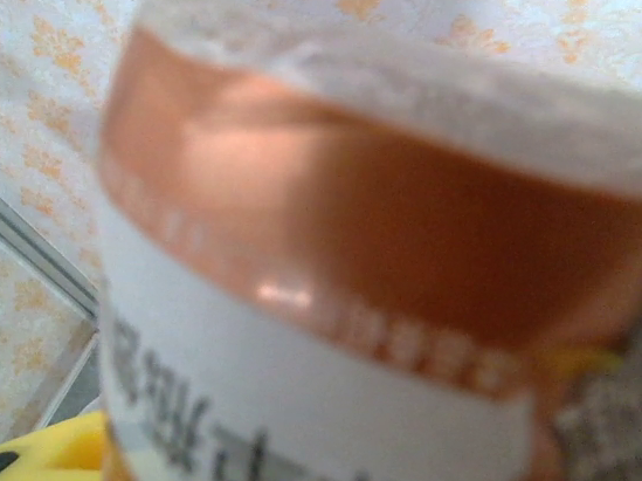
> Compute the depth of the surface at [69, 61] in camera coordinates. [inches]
The camera is 16.9 inches from the surface at [69, 61].
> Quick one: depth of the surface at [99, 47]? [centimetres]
40.8 centimetres.
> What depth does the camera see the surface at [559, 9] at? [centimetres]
The camera is 28.8 centimetres from the surface at [559, 9].
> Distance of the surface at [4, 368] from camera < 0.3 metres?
nope
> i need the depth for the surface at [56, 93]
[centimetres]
Roughly 46.5 centimetres from the viewpoint.
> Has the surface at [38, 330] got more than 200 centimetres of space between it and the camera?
nope
